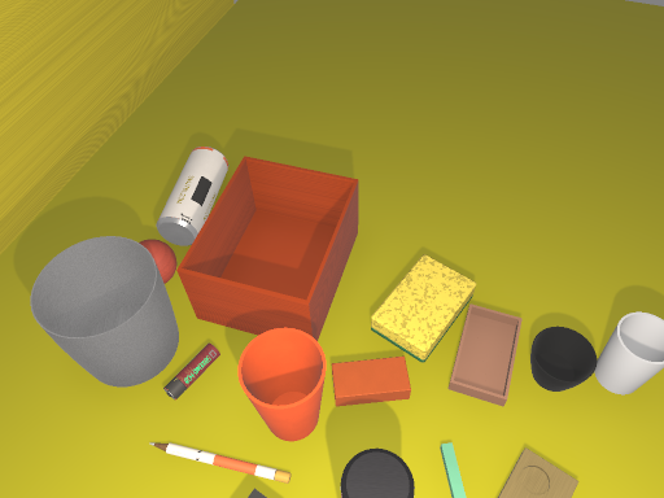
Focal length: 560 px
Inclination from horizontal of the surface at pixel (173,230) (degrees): 90
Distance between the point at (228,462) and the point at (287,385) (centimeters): 9.1
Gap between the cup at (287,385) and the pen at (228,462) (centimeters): 2.9
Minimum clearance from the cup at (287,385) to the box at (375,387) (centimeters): 1.5
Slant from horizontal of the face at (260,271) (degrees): 0
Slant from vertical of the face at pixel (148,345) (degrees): 3
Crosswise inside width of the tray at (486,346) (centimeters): 5.1
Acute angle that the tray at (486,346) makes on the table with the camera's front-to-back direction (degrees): 22
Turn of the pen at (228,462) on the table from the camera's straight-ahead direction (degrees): 74
